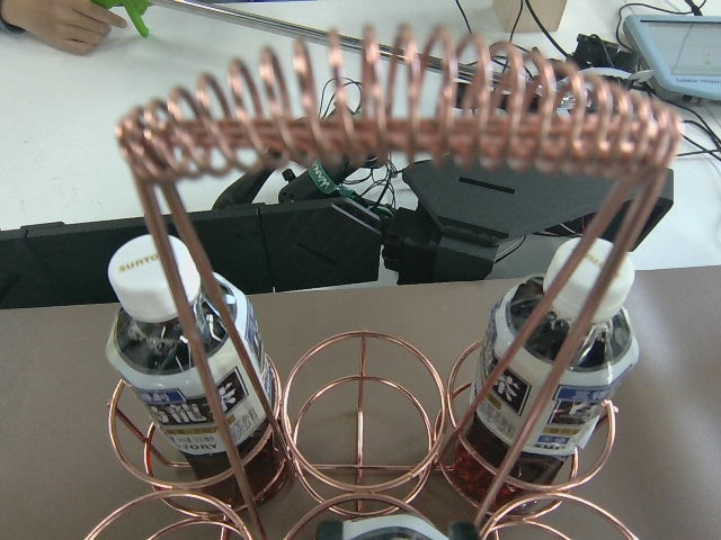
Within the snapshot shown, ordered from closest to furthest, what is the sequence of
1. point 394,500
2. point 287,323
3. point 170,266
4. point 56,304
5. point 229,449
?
point 170,266 → point 229,449 → point 394,500 → point 287,323 → point 56,304

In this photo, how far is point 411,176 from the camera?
1.659 ft

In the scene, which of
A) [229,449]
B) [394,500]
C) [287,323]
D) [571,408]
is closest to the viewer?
[229,449]

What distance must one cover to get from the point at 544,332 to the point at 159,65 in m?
0.793

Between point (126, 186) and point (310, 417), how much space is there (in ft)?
1.424

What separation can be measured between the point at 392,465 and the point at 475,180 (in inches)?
10.76

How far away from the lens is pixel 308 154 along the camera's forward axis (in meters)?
0.095

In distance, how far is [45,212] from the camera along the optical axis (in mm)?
629

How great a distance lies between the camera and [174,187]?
107 millimetres

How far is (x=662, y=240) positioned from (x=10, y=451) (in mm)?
683

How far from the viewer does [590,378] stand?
0.211 m

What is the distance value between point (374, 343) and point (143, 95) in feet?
1.894

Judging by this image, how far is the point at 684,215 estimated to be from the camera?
2.145 feet

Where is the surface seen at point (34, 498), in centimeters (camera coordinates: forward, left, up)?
(34.6, 21.7, -15.0)

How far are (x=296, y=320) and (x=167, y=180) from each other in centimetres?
33.7

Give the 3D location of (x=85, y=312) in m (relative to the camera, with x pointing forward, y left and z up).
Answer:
(0.428, 0.226, -0.032)

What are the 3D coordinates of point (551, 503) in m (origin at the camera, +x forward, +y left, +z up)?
(0.327, -0.119, -0.144)

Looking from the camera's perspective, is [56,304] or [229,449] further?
[56,304]

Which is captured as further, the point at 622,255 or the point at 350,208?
the point at 350,208

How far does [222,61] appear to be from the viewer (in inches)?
32.53

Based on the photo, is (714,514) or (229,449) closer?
(229,449)

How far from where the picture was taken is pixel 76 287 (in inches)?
18.27

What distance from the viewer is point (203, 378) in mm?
155
